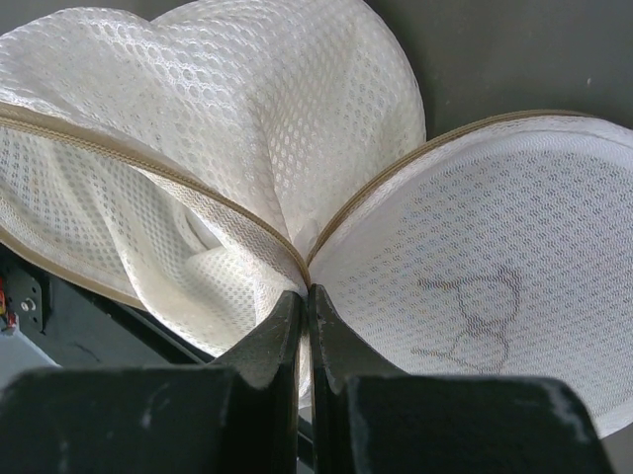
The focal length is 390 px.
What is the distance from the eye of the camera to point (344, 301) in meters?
0.17

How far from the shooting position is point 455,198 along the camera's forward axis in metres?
0.16

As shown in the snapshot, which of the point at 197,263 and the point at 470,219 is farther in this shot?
the point at 197,263

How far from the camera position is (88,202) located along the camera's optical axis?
0.18m

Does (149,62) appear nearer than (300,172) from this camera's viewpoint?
Yes

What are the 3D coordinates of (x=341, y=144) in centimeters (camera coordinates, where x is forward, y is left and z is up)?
(16.9, -1.1, 4.2)

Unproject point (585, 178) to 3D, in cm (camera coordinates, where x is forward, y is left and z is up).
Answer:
(15.0, -10.5, 2.4)

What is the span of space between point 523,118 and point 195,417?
15.9cm

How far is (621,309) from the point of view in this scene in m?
0.16

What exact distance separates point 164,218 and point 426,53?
143 mm

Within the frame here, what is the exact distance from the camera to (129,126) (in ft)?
0.43

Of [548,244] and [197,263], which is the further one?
[197,263]

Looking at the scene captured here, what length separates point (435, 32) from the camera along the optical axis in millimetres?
160

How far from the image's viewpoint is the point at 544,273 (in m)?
0.17

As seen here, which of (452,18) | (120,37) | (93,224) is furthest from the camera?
(93,224)

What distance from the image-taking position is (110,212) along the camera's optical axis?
179 mm

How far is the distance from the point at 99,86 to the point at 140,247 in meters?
0.08

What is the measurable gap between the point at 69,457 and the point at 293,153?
0.14 metres

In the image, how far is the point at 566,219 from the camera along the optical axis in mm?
157

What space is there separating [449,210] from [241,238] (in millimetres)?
89

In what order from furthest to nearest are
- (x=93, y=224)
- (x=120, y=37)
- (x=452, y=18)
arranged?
(x=93, y=224)
(x=452, y=18)
(x=120, y=37)

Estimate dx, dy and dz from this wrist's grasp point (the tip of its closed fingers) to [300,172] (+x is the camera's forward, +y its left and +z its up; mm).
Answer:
(14, 3, 49)

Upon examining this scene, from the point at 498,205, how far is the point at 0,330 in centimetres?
54.5

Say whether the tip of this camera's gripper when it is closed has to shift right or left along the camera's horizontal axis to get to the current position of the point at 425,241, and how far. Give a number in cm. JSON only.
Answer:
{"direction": "right", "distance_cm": 5.1}

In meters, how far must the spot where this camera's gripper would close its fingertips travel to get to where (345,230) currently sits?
0.03

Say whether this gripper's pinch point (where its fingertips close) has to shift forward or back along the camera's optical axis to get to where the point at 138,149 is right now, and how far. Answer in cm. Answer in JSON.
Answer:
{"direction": "back", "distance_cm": 3.2}

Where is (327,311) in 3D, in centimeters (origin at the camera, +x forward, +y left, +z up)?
(11.2, -0.3, -2.1)
